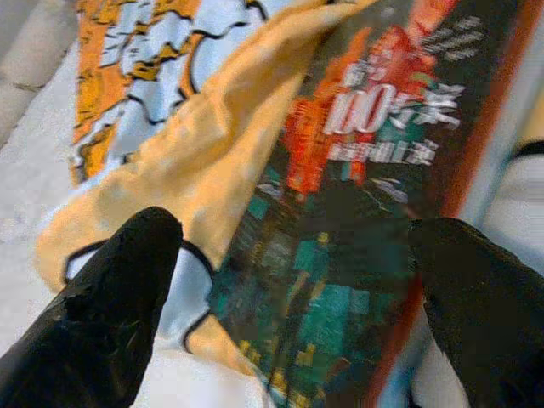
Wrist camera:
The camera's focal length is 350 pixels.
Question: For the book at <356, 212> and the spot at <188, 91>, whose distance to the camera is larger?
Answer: spot at <188, 91>

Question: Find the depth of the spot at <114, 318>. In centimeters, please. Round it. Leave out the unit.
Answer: 6

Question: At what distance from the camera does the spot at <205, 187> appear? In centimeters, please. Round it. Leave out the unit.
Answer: 24

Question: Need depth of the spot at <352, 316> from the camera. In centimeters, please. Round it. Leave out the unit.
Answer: 12

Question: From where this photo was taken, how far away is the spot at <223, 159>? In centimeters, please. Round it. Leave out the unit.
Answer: 24

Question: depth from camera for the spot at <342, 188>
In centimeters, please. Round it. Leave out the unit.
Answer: 16

